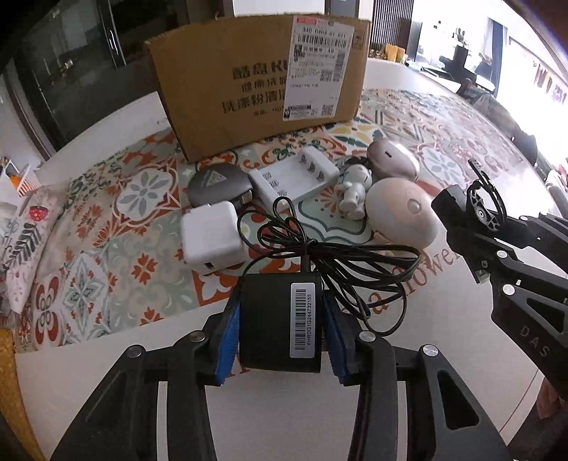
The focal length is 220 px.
Tell me whether the white battery charger @ (294, 177) is closer to the camera than pixel (245, 340). Yes or no?
no

Tell me how far into the scene the black power adapter @ (280, 319) sits, measured from the camera. Roughly is fine.
It's roughly 0.10 m from the lens.

The cream dome @ (401, 216) — depth? Roughly is fine.
I'd say 0.14 m.

For this image, determine the depth of the dark round puck @ (216, 183). Roughly is fine.
Roughly 0.17 m.

How far from the camera would you say the white cube charger @ (211, 241) is? Roughly is fine.
Its depth is about 0.15 m.

depth check: pixel (174, 92) vs the metallic egg-shaped case @ (390, 160), which is farther
The metallic egg-shaped case @ (390, 160) is more distant.

